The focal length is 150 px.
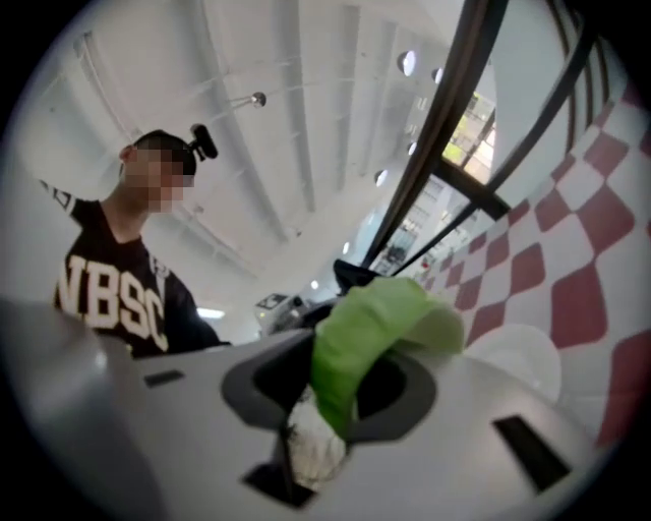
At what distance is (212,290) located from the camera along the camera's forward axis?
10.786 feet

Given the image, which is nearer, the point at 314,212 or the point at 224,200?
the point at 224,200

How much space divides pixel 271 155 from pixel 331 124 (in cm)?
194.1

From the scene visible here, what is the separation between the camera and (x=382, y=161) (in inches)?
245.23

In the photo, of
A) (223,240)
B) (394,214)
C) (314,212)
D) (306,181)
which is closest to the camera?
(394,214)

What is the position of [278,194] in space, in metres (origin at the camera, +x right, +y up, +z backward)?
(-1.291, 1.604, -3.682)

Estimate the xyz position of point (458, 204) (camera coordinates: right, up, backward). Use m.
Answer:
(5.892, 2.421, -5.552)

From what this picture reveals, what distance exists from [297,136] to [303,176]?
3.814 ft

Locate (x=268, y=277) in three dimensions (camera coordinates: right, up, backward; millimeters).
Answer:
(-1923, -638, -4675)

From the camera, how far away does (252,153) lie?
84.49 inches

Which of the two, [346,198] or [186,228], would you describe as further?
[346,198]

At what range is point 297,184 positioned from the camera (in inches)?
159.31

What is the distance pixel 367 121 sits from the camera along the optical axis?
13.149 feet

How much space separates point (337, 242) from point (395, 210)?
4.531 metres

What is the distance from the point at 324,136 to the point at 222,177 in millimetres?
2856

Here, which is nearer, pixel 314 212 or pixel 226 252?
pixel 226 252

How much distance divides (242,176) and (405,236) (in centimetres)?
577.4

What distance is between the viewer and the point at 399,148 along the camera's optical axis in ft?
20.279

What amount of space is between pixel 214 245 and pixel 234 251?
50.7 cm

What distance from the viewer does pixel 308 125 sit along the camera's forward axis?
2.776 m

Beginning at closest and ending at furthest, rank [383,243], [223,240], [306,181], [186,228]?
[383,243] < [186,228] < [223,240] < [306,181]

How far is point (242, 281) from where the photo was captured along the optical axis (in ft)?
13.764

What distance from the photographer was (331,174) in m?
4.821
